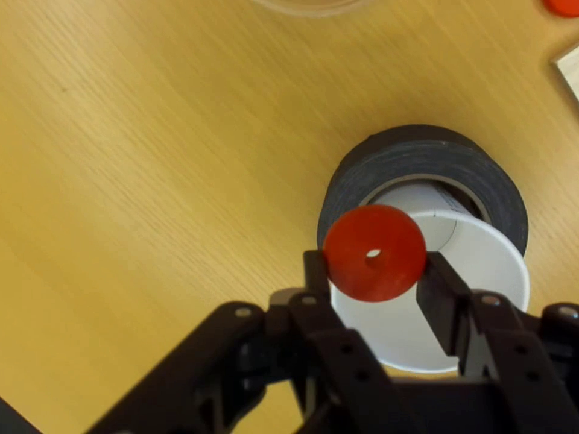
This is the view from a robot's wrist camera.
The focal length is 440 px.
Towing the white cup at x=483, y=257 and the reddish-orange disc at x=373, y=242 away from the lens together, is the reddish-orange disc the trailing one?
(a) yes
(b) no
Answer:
a
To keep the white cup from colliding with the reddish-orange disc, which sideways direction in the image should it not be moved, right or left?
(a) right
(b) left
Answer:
b
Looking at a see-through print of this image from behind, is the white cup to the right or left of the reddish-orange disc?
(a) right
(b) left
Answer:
b
